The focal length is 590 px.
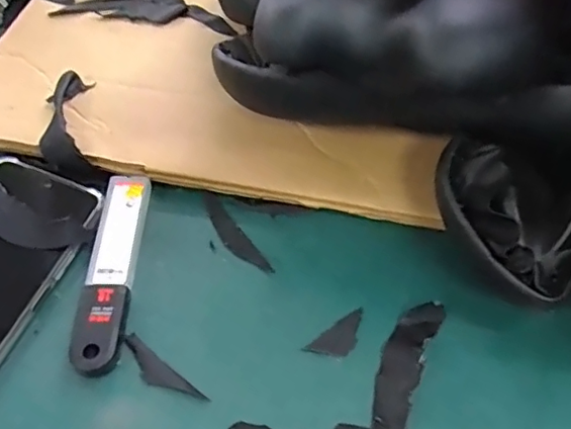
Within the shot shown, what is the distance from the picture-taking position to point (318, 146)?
1.306 feet

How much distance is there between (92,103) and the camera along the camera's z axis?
416 millimetres

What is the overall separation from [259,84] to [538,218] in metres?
0.17

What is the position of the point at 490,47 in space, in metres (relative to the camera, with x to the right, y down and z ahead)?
(0.090, -0.073, 0.263)

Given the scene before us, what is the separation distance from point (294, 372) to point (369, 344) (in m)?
0.04

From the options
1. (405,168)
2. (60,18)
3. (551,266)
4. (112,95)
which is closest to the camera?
(551,266)

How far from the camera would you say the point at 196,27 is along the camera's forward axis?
0.47 meters

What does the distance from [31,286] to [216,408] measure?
0.422 feet

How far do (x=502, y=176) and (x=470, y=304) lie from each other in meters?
0.07

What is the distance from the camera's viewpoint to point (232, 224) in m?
0.37

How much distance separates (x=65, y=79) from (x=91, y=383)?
0.718ft

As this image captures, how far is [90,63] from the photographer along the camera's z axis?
438 millimetres

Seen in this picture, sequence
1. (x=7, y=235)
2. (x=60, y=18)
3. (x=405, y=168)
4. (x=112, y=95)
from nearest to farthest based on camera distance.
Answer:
(x=7, y=235), (x=405, y=168), (x=112, y=95), (x=60, y=18)

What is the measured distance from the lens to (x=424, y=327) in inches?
13.03

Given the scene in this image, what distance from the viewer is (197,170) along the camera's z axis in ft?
1.28

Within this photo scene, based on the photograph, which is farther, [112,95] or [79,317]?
[112,95]

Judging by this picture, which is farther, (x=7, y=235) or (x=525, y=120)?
(x=7, y=235)

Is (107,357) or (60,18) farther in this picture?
(60,18)

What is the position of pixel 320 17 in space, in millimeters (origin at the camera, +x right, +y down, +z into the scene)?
(17, -95, 288)

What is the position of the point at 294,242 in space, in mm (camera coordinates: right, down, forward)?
(6, 17, 366)

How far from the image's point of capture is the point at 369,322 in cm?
33.4

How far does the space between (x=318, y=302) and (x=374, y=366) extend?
1.87 inches

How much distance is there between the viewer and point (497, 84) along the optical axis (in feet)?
0.89
